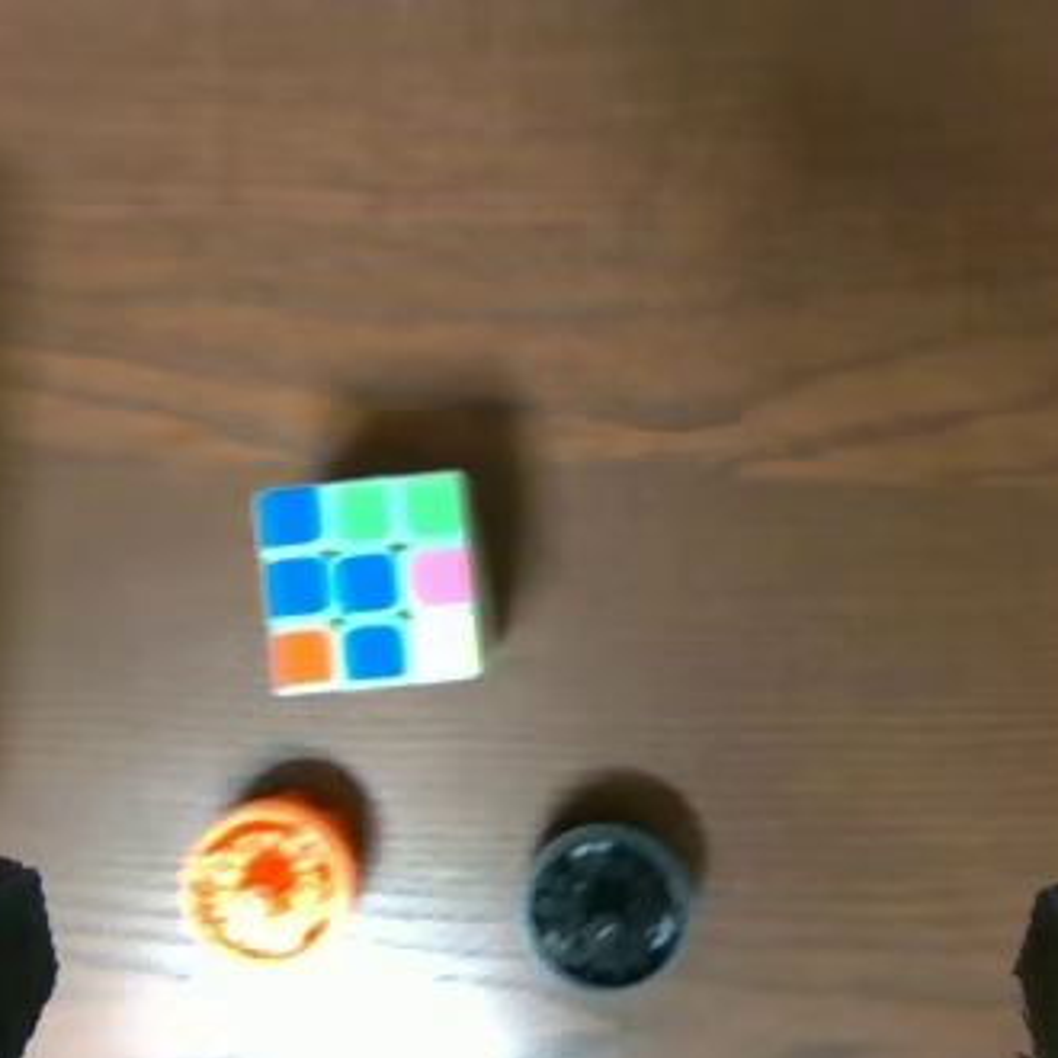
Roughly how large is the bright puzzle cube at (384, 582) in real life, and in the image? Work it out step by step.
Physical span: about 5.7 cm
Edges: (265, 594), (476, 573)
Span in the image = sqrt((476 - 265)^2 + (594 - 573)^2) = 212 px
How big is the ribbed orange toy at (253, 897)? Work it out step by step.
Physical span: about 5.1 cm
Edges: (210, 942), (330, 821)
Span in the image = sqrt((330 - 210)^2 + (942 - 821)^2) = 170 px
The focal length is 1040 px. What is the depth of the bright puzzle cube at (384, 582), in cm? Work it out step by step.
Distance from the camera = focal length * physical span / span in the image = 1040 * 5.7 / 212 = 28.0 cm
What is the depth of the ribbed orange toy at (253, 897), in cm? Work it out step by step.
Distance from the camera = focal length * physical span / span in the image = 1040 * 5.1 / 170 = 31.2 cm
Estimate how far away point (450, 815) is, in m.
0.336
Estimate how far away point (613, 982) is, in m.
0.311
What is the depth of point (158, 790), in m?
0.340
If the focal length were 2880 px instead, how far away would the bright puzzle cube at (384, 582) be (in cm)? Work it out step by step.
Distance from the camera = focal length * physical span / span in the image = 2880 * 5.7 / 212 = 77.4 cm
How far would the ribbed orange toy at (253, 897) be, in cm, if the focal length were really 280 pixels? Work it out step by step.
Distance from the camera = focal length * physical span / span in the image = 280 * 5.1 / 170 = 8.4 cm
